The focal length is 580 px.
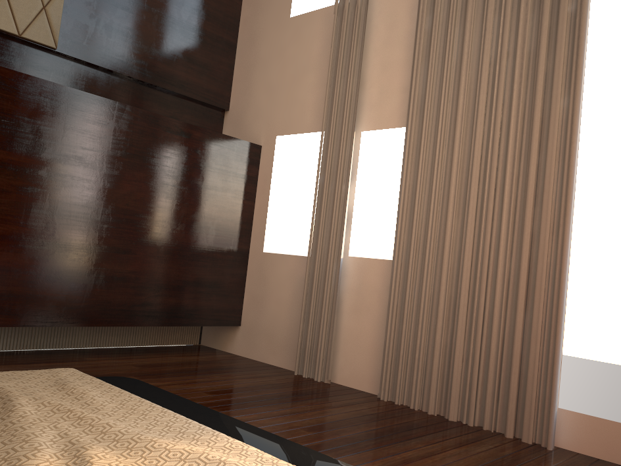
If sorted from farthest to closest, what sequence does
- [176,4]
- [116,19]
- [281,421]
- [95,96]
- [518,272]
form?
1. [176,4]
2. [116,19]
3. [95,96]
4. [518,272]
5. [281,421]

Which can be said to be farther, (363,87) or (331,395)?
(363,87)

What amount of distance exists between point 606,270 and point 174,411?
3212mm

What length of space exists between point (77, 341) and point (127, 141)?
1.81 metres

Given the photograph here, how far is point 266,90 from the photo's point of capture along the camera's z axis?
5838 millimetres

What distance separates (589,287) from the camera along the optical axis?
4.15 meters

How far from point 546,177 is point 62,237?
3.45 meters

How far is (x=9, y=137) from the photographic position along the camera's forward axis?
4.07 metres

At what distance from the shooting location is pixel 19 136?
13.5 feet

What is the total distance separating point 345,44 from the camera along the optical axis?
5.10m

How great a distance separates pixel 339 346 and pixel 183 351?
1599 mm

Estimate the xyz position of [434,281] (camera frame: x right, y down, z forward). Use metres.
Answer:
(0.90, 0.35, 4.24)

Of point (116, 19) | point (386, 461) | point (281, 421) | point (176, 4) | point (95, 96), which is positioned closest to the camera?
point (386, 461)

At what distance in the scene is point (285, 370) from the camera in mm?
5126

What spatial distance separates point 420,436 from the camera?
3.49m

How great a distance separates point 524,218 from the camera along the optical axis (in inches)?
148

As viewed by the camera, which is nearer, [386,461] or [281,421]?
[386,461]

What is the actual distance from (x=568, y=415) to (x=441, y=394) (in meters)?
0.85

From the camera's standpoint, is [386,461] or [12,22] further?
[12,22]

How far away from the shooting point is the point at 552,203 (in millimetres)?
3716

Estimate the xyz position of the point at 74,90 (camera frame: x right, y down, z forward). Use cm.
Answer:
(-177, -107, 439)

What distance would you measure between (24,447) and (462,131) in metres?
3.46

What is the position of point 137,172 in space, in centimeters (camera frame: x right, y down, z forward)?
(-142, -49, 480)
